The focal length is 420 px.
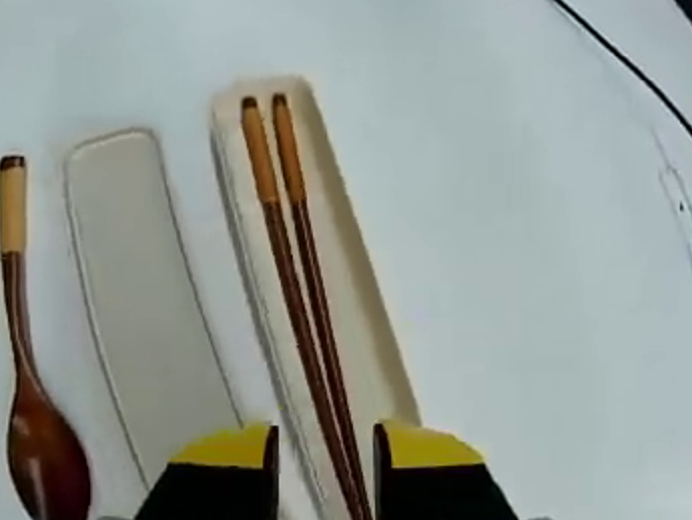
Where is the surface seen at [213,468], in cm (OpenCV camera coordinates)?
(-3.0, 4.9, 8.6)

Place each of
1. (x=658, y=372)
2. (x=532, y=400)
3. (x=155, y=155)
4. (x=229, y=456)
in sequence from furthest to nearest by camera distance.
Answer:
(x=658, y=372), (x=532, y=400), (x=155, y=155), (x=229, y=456)

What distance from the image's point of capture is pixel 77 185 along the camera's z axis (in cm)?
17.6

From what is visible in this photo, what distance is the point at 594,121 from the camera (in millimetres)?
312

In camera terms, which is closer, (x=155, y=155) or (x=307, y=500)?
(x=307, y=500)

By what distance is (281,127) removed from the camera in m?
0.209

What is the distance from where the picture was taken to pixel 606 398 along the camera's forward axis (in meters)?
0.234

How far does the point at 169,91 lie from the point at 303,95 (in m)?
0.075

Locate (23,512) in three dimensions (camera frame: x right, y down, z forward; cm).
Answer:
(-14.4, 12.1, 12.6)

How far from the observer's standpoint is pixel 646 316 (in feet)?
0.876

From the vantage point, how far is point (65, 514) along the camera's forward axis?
12.1 centimetres

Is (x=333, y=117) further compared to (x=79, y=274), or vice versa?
(x=333, y=117)

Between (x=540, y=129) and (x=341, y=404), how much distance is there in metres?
0.239

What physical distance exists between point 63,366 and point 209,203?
0.343ft

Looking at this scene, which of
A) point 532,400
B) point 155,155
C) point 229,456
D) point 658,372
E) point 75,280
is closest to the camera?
point 229,456

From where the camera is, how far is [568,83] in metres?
0.316

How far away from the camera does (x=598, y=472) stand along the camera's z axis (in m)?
0.218

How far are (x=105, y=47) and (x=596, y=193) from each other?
0.355 meters

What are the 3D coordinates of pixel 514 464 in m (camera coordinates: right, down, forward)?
(0.094, 0.114, 0.203)

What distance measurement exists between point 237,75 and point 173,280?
0.123 m

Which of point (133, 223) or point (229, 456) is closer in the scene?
point (229, 456)

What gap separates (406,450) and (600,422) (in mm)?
210

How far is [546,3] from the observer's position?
0.358m
